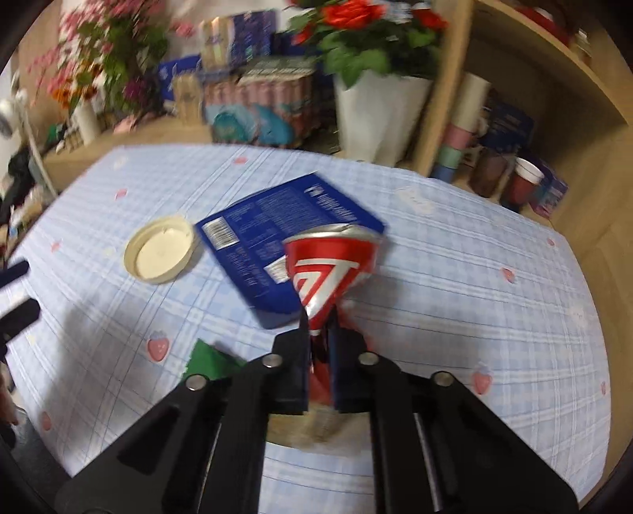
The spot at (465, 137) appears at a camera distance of 13.4 in.
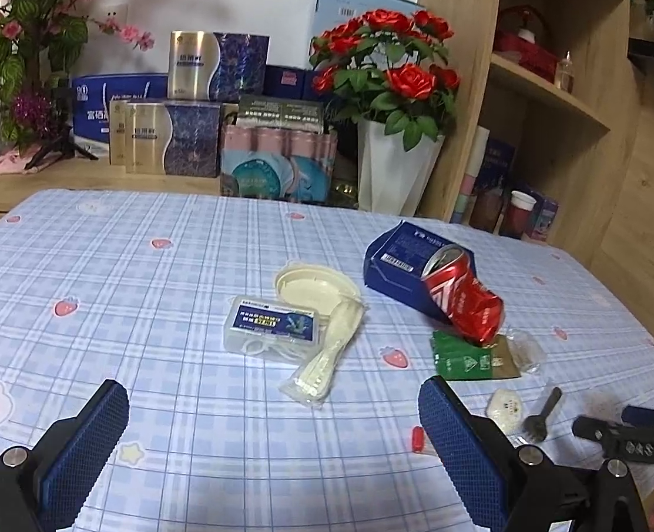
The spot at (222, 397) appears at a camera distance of 9.9 in.
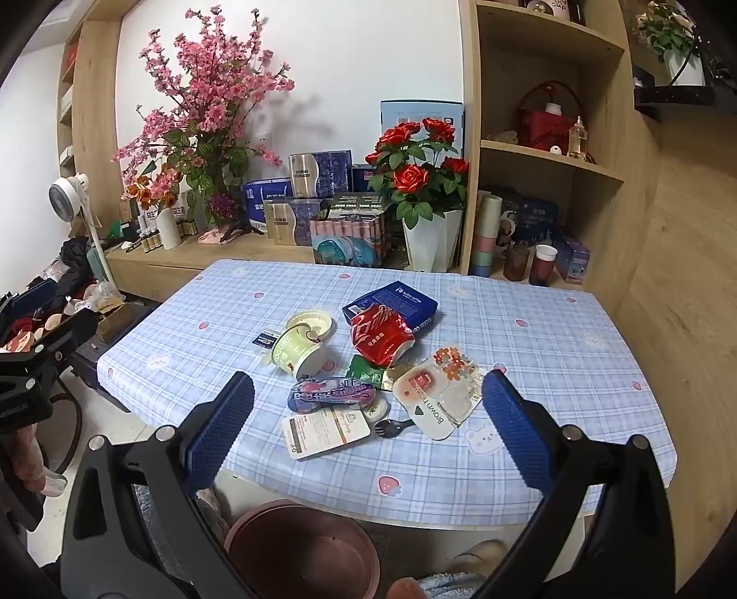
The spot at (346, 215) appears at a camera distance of 34.1 in.
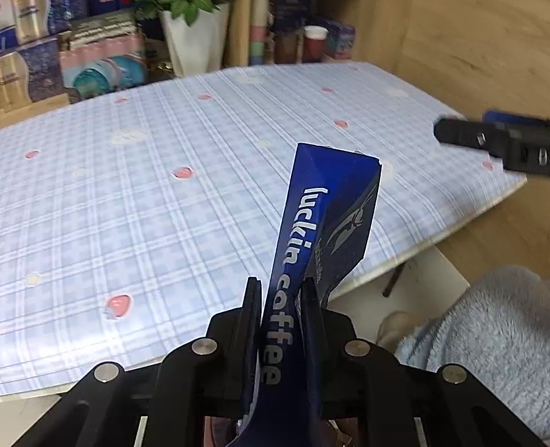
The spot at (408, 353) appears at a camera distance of 18.3 in.
